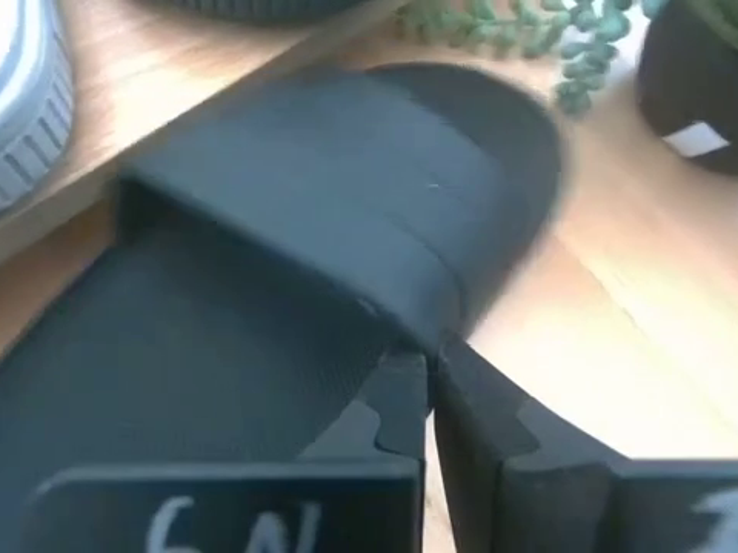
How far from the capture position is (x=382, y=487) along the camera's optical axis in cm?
3.3

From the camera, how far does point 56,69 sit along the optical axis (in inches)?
4.41

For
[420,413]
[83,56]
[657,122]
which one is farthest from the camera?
[657,122]

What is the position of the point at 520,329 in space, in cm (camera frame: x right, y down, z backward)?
(4.8, 1.7, -15.6)

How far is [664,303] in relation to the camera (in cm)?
16.3

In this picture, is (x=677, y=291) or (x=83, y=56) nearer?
(x=83, y=56)

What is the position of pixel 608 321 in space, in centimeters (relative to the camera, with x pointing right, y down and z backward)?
(7.8, 1.5, -15.9)

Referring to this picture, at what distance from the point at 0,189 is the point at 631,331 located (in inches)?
6.82

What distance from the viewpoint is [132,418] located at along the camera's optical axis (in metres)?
0.122

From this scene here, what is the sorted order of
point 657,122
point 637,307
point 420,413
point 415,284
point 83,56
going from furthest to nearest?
point 657,122 → point 637,307 → point 83,56 → point 415,284 → point 420,413

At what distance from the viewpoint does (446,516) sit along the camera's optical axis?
13.2cm

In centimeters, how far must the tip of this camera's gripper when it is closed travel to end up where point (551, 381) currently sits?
6.0

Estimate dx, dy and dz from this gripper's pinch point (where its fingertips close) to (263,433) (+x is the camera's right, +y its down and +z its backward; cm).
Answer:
(-4.0, 2.1, -1.3)

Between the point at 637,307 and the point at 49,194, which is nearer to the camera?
the point at 49,194

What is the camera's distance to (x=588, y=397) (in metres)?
0.149

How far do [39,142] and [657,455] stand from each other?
17.9 centimetres

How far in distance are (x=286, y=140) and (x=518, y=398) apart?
9.2 cm

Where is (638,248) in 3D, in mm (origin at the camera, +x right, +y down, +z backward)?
(95, -10, -171)

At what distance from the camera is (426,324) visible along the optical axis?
10.8 cm

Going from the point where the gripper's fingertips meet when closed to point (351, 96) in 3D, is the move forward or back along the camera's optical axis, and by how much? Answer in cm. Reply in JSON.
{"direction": "forward", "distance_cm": 3.4}

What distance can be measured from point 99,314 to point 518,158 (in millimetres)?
129

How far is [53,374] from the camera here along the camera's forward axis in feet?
0.414

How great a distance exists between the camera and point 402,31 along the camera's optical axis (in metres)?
0.203

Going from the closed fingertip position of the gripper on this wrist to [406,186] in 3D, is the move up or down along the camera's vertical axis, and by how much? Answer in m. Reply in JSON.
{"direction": "up", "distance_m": 0.041}

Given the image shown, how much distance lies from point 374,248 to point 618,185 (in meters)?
0.115

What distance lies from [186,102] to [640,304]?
15.2cm

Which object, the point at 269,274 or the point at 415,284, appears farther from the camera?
the point at 269,274
